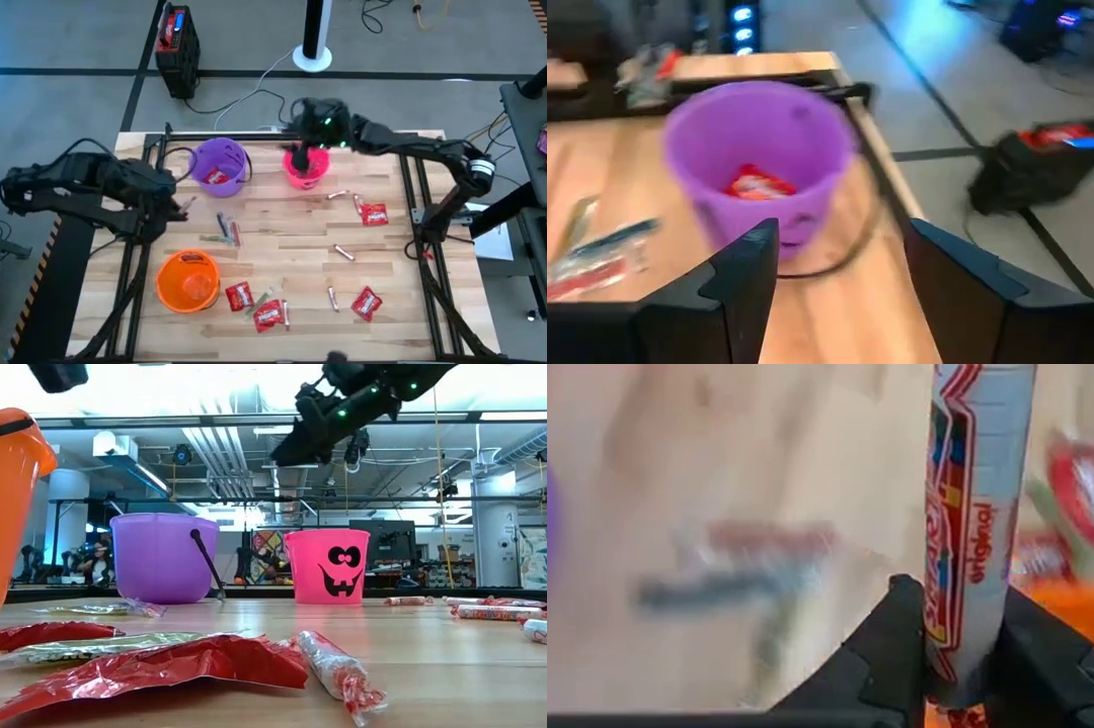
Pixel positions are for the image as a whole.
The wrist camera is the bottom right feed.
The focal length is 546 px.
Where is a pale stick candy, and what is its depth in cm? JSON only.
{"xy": [973, 450], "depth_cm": 6.9}
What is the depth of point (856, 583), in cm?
38.3
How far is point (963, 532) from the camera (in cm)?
7.4
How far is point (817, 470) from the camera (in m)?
0.402
